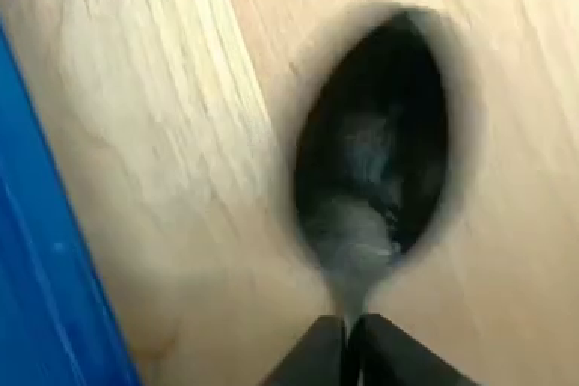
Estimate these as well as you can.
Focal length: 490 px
- Tell me how wide the dark spoon is. Give it in cm.
- 2.6 centimetres
- Where along the depth axis is the dark spoon, counting from the camera? Give it in cm.
- 8.3 centimetres
